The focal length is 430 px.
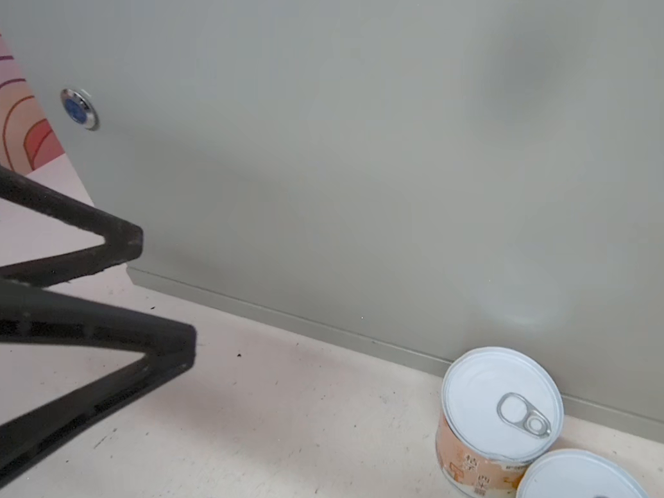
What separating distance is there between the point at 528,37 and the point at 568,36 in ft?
0.053

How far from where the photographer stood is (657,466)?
0.263 meters

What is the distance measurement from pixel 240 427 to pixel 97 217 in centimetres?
18.4

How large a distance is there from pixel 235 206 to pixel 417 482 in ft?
0.733

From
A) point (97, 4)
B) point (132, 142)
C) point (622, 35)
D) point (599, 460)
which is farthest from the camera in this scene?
point (132, 142)

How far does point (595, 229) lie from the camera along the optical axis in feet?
0.695

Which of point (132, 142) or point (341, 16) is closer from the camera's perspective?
point (341, 16)

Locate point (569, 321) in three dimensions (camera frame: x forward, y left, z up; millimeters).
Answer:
(254, -151, -43)

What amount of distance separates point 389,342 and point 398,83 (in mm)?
197

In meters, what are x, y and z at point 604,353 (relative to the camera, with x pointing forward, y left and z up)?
(0.254, -0.178, -0.064)

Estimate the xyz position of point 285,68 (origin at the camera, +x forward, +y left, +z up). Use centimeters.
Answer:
(24.4, 2.3, 9.0)

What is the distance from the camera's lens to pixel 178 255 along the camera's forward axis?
40.3cm

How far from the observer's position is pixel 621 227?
0.205 metres

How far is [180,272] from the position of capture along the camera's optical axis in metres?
0.418

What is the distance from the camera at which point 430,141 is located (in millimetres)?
228

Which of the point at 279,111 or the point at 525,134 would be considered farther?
the point at 279,111

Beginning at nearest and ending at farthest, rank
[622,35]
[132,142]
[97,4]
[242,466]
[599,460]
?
[622,35], [599,460], [97,4], [242,466], [132,142]

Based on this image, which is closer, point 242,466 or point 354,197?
point 354,197

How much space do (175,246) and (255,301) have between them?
79 mm

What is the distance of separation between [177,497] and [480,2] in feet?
1.070

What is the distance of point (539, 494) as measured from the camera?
0.211m

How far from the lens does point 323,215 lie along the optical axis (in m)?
0.296

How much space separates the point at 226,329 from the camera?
1.334 ft
